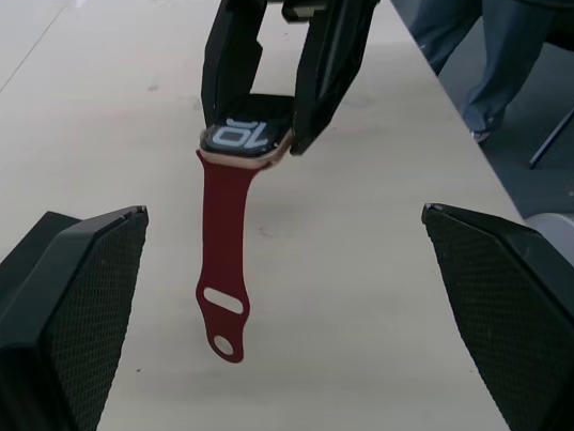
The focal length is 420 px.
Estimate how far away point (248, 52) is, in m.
0.200
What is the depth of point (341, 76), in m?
0.162
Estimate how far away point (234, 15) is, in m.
0.187
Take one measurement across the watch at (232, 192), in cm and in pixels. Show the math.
True size: about 10.4 cm
Edges: (204, 323), (255, 94)
Size in pixels = sqrt((255 - 204)^2 + (323 - 94)^2) = 235 px
